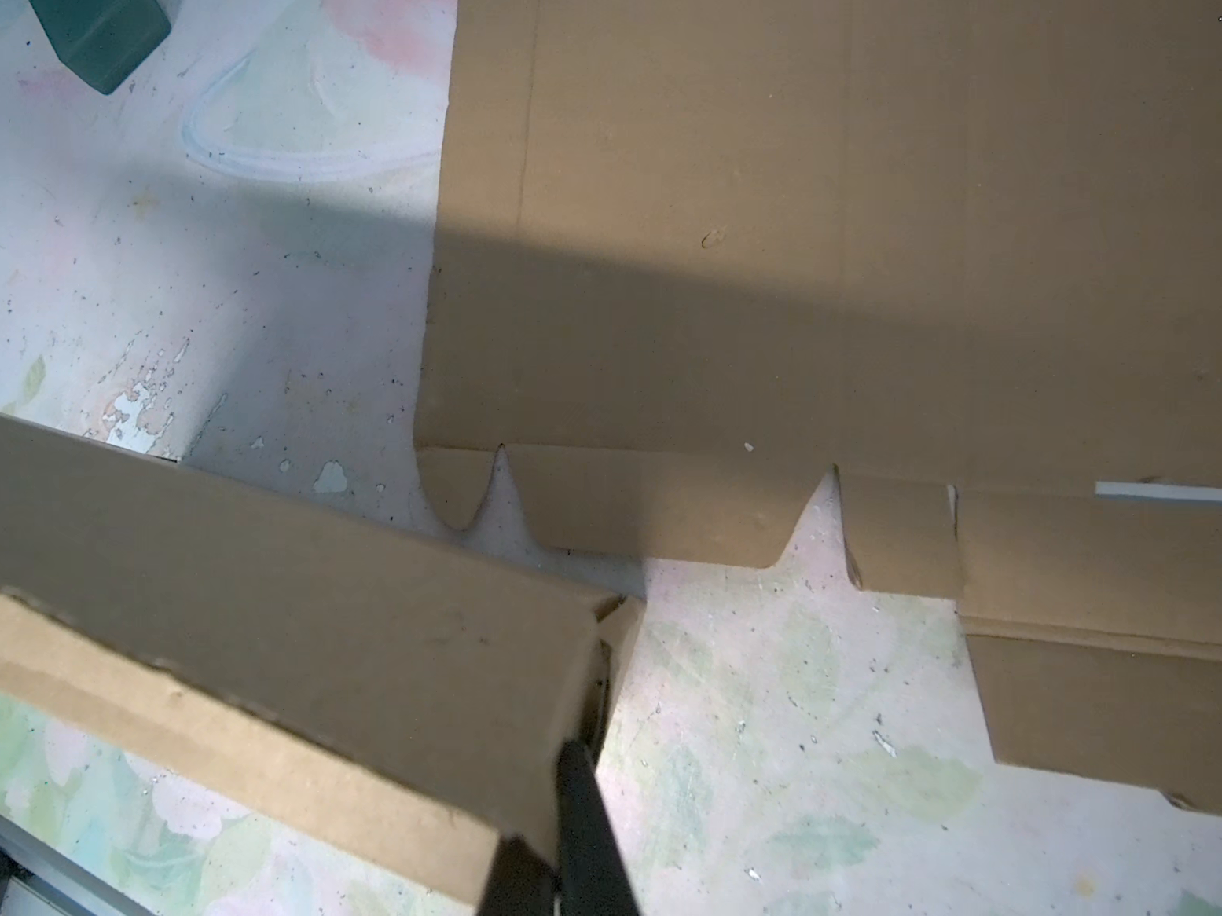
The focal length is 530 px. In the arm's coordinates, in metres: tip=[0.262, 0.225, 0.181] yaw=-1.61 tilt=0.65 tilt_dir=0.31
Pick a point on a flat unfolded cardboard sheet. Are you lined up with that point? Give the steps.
Flat unfolded cardboard sheet: pixel (886, 218)
Where the gripper would land, going straight down: (631, 626)
Error right in the picture ≈ 0.123 m
Error up in the picture ≈ 0.179 m
Picture right, in the arm's axes = (cos(yaw), sin(yaw)) = (cos(-1.61), sin(-1.61)) = (-0.039, -0.999)
Picture up, in the arm's axes = (-sin(yaw), cos(yaw)) = (0.999, -0.039)
Move = error right · picture right + error up · picture up = 0.123 · (-0.039, -0.999) + 0.179 · (0.999, -0.039) = (0.174, -0.130) m
New position = tip + move = (0.262, 0.225) + (0.174, -0.130) = (0.436, 0.095) m
Length of the move = √(0.174² + (-0.130)²) = 0.217 m
Lined up (within 0.02 m)? 0.217 ≥ 0.02, so no
